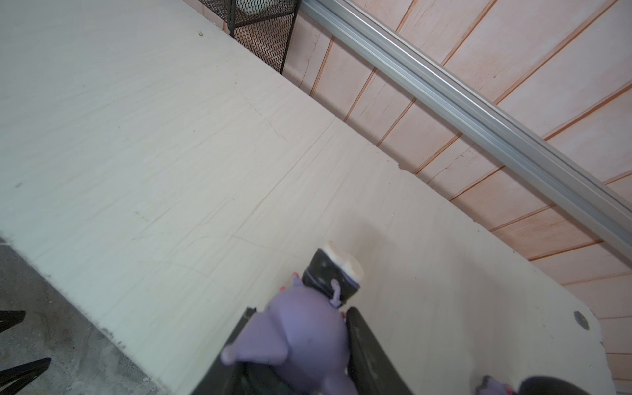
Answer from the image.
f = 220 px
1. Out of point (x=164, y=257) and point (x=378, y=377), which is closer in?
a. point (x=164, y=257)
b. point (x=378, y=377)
b
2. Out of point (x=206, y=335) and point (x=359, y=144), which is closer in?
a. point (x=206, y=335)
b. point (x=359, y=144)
a
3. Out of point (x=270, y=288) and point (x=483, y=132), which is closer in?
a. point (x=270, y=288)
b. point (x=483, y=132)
a
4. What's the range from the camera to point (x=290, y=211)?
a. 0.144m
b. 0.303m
a
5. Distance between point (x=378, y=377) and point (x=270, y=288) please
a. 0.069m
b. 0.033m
a
